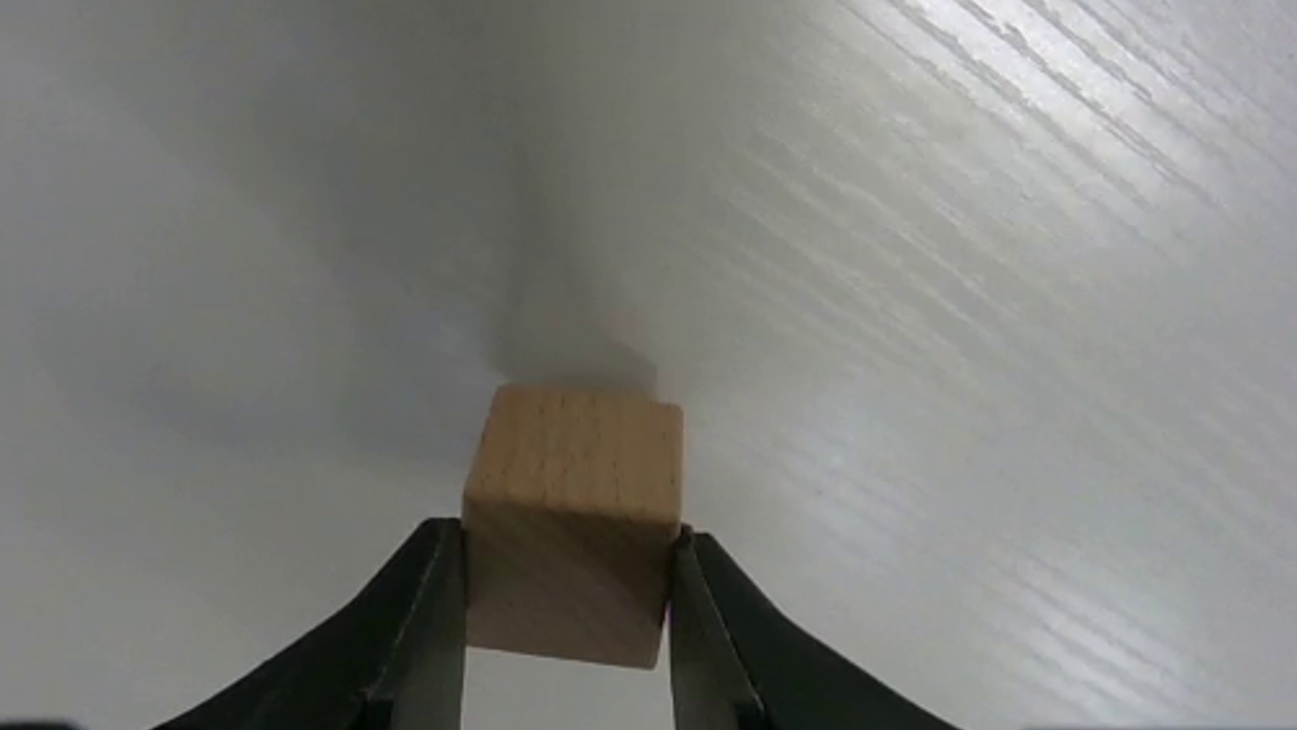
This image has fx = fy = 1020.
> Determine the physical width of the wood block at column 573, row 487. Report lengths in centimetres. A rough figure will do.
That'd be about 3 cm.
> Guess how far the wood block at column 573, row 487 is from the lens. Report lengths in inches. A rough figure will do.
It's 5 in away.
